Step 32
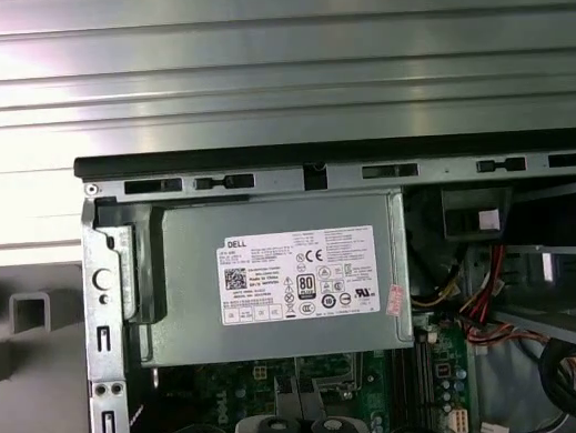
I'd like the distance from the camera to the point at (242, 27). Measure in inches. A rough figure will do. 15 in
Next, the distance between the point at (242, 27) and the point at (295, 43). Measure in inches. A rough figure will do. 2 in
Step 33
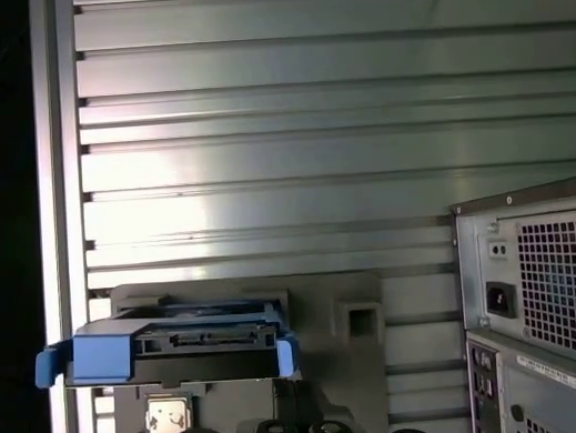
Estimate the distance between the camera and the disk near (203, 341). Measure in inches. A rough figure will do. 8 in
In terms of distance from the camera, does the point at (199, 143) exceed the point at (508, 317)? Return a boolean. true
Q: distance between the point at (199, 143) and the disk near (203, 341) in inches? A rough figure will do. 8 in
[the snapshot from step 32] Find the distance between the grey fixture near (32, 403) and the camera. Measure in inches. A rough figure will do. 13 in
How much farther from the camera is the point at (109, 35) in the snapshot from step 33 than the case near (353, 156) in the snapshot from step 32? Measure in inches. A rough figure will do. 6 in
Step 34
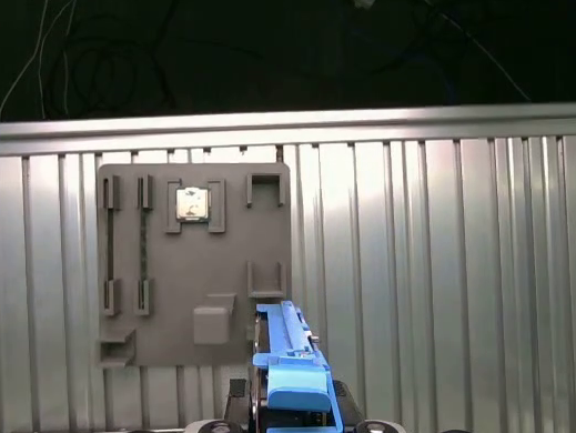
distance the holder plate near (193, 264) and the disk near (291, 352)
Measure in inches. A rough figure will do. 13 in
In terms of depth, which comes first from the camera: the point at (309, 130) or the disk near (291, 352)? the disk near (291, 352)
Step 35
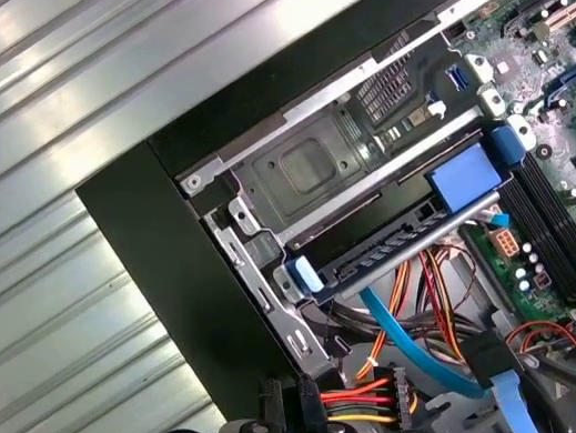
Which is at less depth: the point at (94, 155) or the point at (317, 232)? the point at (317, 232)
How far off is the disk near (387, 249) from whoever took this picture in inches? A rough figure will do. 8 in
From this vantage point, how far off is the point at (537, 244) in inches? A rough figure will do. 13 in
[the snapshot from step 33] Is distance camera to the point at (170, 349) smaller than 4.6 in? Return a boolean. false
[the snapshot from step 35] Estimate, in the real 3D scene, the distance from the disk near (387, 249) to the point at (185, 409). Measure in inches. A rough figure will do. 9 in
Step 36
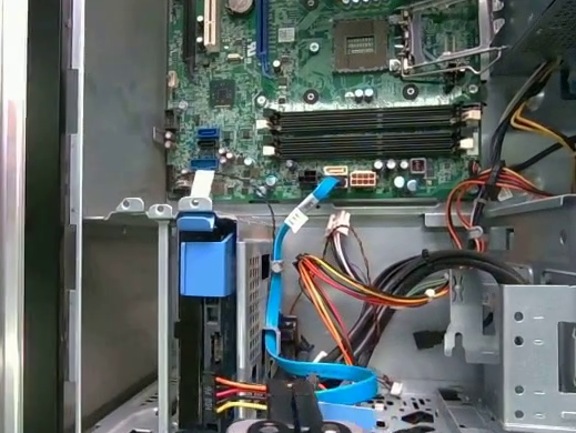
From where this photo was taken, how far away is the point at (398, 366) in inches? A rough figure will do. 14 in
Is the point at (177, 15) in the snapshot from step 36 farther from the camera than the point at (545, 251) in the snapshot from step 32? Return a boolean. true
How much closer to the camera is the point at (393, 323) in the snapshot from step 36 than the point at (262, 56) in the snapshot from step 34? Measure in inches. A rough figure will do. 39 in
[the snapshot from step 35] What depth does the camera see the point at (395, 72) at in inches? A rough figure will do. 10 in
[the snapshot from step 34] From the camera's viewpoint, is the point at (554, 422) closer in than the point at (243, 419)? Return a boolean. false
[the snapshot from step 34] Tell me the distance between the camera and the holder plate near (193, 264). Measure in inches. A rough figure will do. 18 in
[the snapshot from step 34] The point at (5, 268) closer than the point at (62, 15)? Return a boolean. true
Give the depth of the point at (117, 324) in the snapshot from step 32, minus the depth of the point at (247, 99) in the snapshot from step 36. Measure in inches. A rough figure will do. -6 in
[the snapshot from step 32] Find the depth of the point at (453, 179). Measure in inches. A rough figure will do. 8 in
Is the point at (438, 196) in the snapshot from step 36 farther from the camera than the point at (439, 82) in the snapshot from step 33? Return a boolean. false
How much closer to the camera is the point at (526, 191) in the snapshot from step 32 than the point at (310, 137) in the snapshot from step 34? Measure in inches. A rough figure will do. 8 in
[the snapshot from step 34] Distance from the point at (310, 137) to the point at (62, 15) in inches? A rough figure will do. 47 in
